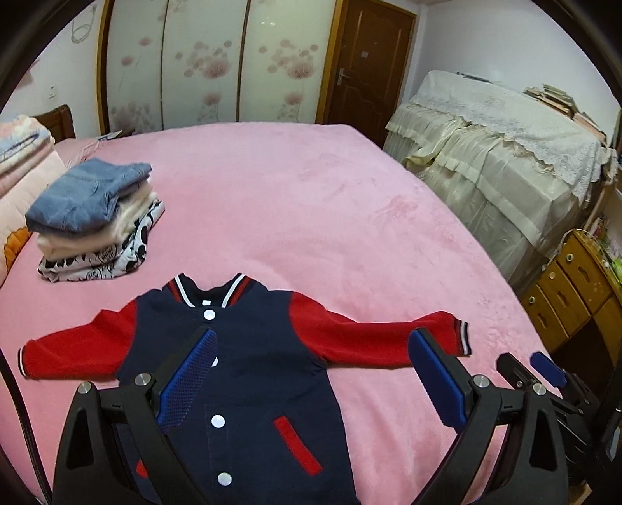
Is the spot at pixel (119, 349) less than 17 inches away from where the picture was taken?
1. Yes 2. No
1.
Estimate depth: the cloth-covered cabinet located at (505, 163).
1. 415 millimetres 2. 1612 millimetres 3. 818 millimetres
3.
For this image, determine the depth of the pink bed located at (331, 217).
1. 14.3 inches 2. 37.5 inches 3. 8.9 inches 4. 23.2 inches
4.
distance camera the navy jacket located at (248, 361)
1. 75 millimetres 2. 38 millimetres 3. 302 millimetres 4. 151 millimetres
3.
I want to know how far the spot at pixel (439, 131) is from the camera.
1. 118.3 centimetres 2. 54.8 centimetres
1.
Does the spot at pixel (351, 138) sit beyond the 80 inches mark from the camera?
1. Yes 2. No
2.
